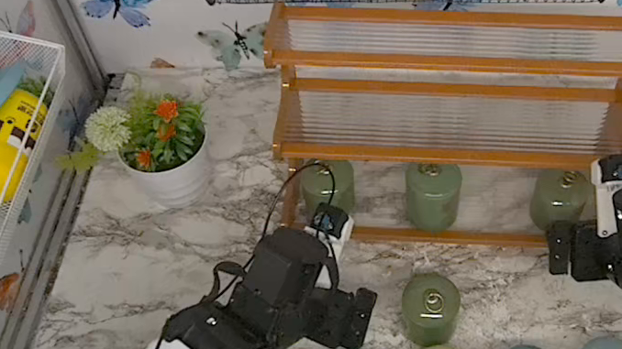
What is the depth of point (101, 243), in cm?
102.3
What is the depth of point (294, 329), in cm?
68.0
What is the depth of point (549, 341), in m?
0.932
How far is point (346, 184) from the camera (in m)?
0.989
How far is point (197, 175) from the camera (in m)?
0.996
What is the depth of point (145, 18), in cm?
117.5
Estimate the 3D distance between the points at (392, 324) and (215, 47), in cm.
59.1
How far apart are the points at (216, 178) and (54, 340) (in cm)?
32.2
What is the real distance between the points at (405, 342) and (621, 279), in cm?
31.9
